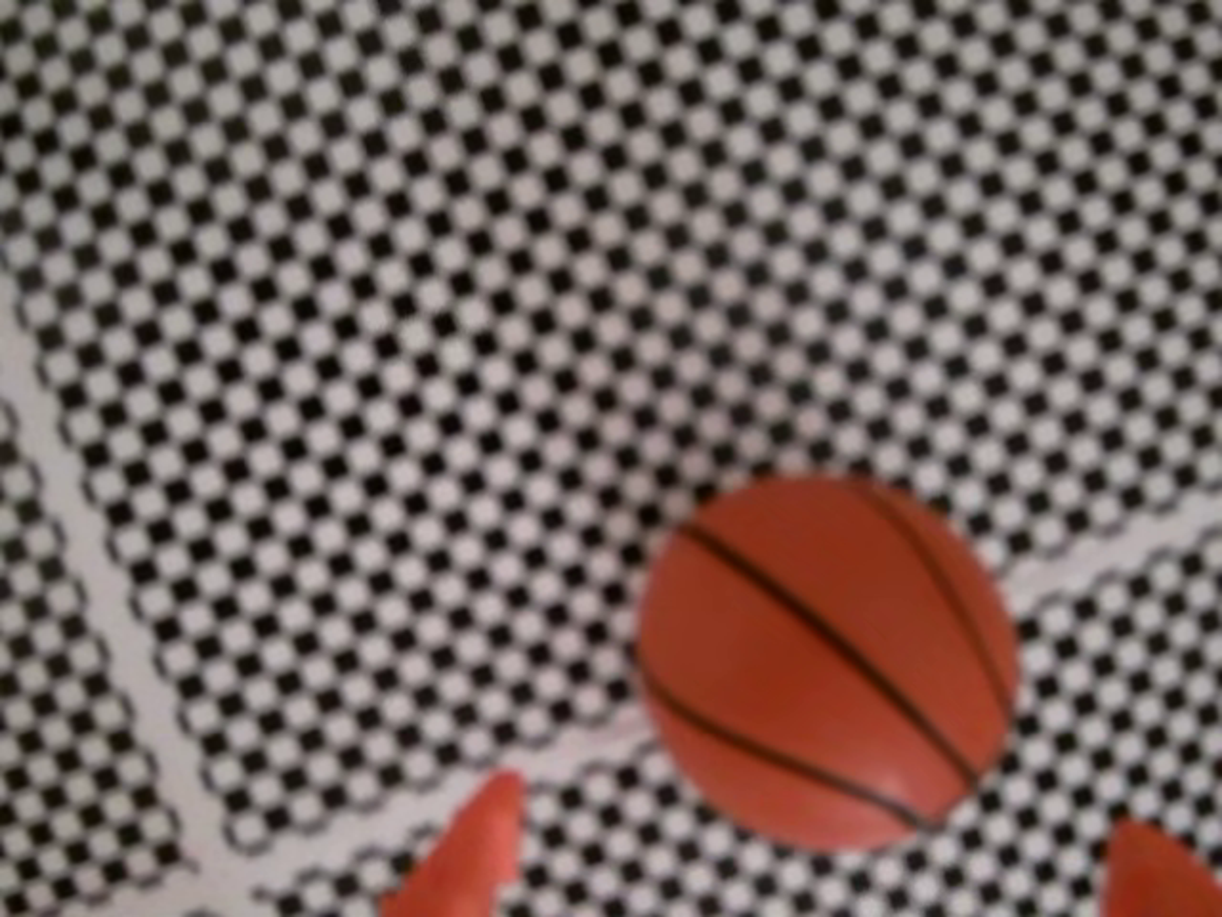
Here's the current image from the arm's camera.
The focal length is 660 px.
the basketball at (829, 648) breadth (metres): 0.06
